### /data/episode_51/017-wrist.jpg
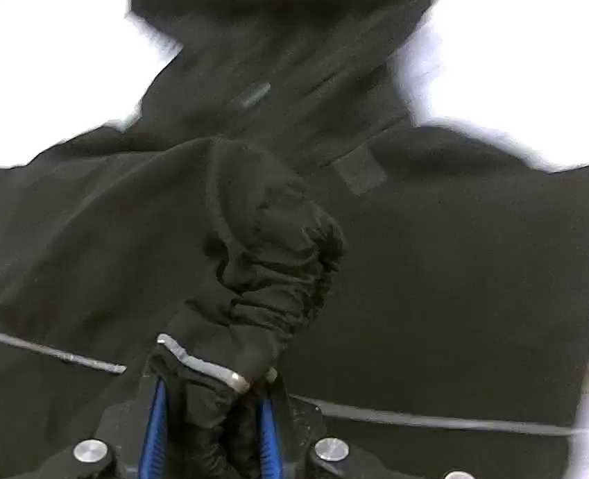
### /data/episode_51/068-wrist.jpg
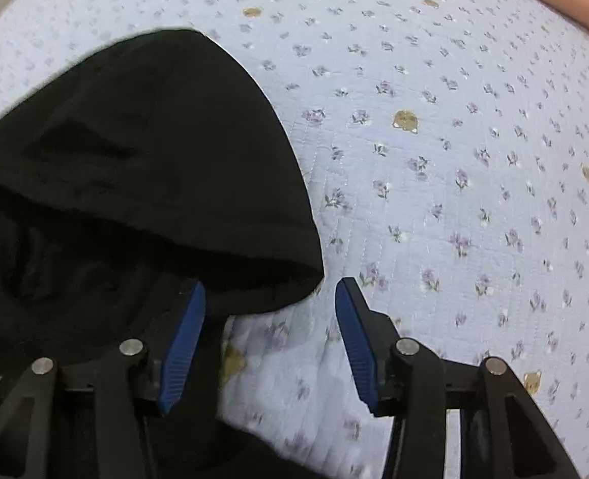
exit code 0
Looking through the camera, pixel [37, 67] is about 27 centimetres away.
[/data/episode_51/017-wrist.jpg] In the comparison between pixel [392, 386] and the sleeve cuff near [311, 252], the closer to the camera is the sleeve cuff near [311, 252].
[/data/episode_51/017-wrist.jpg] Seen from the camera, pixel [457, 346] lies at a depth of 19 centimetres.
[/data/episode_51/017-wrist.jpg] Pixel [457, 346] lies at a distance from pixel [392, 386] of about 4 centimetres.
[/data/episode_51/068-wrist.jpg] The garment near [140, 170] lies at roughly 16 centimetres from the camera.
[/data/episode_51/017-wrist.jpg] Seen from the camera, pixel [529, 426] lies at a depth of 16 centimetres.
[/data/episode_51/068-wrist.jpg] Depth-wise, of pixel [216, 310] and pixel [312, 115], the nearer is pixel [216, 310].
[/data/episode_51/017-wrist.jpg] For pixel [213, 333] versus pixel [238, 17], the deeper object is pixel [238, 17].
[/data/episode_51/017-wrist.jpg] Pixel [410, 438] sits 17 centimetres from the camera.
